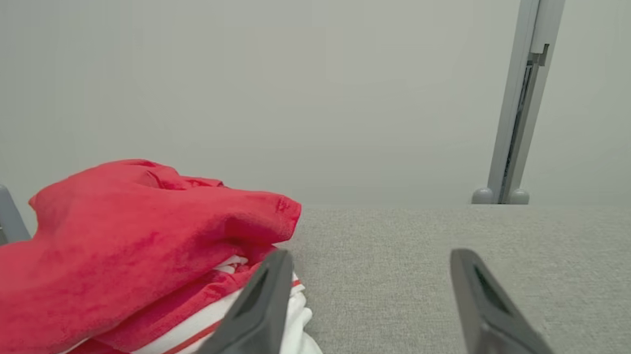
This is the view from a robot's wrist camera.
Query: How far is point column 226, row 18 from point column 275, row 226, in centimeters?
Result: 51.7 centimeters.
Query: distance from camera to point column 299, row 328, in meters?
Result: 0.221 meters.
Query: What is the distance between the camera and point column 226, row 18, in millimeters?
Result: 697 millimeters.
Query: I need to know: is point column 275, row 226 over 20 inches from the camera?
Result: No.
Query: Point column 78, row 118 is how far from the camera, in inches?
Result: 31.4 inches.
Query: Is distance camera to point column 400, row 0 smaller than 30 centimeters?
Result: No.
